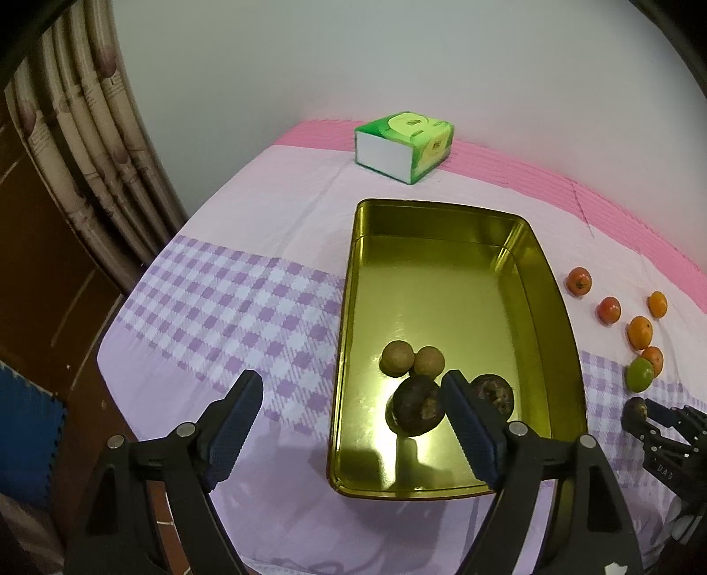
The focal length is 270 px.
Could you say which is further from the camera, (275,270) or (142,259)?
(142,259)

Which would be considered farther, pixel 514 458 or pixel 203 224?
pixel 203 224

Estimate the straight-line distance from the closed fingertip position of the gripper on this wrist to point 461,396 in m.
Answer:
0.06

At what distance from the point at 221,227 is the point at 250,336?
164 millimetres

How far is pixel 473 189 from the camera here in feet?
1.09

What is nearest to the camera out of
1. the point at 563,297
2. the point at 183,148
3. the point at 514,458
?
the point at 514,458

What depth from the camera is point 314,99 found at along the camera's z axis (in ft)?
1.50

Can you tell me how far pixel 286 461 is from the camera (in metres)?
0.17

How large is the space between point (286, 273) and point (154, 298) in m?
0.16

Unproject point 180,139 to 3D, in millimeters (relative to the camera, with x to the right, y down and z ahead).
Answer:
(-550, -515, 632)

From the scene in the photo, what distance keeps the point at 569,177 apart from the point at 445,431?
0.54 m

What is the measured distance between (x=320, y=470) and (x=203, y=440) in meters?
0.12

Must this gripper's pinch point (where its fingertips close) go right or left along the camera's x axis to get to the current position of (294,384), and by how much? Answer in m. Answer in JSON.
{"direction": "left", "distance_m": 0.043}

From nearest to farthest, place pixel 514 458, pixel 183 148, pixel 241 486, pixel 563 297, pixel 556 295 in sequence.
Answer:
pixel 514 458 < pixel 241 486 < pixel 556 295 < pixel 563 297 < pixel 183 148

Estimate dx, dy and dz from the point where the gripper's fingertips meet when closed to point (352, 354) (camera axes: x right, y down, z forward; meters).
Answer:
(0.001, 0.007, 0.077)

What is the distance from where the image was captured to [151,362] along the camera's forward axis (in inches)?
8.12

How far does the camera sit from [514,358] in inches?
7.84

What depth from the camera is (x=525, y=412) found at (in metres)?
0.17

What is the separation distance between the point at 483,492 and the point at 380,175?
368mm

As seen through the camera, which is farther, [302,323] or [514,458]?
[302,323]

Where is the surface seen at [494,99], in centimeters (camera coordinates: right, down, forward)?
(25.5, -35.8, 33.7)

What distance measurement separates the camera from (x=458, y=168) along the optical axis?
367 millimetres

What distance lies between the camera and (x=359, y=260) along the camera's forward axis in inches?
10.05

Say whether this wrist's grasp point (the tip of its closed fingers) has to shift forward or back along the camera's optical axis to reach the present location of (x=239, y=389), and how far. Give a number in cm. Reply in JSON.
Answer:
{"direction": "back", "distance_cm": 4.0}

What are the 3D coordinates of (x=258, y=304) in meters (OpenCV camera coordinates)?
(-0.084, 0.003, 0.237)

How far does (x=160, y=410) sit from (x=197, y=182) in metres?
0.88

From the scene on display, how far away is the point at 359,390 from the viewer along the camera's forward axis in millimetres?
193
